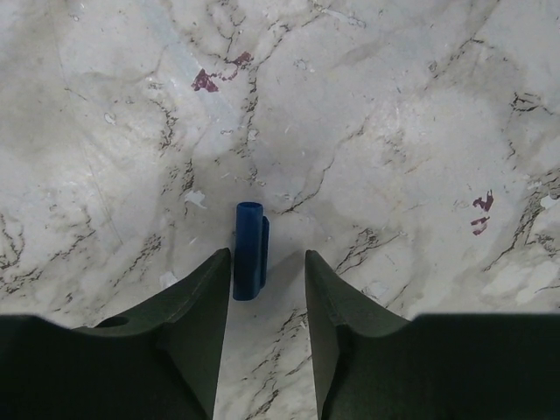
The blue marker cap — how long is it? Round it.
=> close to 0.04 metres
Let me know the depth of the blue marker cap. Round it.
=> Maybe 0.14 metres.
